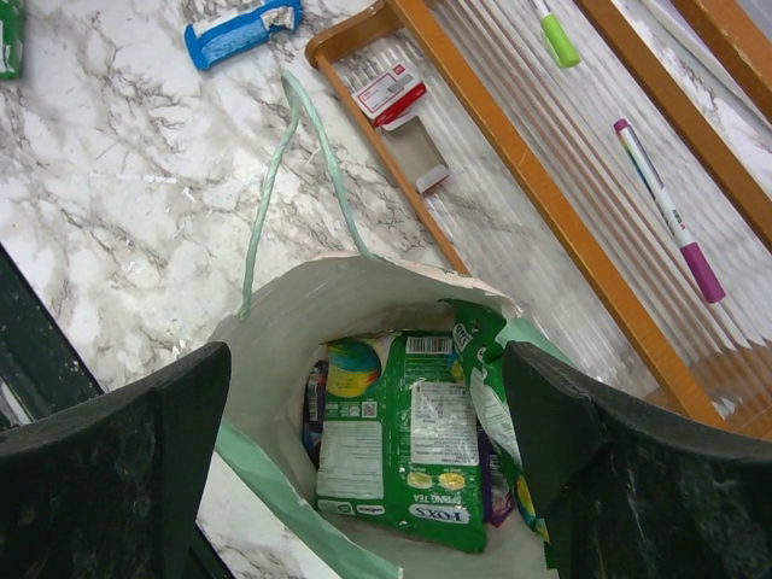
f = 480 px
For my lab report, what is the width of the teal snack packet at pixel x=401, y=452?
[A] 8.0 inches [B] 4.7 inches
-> B
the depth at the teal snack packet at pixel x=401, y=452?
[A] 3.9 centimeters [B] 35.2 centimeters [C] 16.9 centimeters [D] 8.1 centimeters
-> B
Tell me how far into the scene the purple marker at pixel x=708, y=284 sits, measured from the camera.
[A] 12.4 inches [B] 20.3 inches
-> A
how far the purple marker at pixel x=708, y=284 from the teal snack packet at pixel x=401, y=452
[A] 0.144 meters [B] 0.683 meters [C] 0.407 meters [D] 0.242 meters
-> D
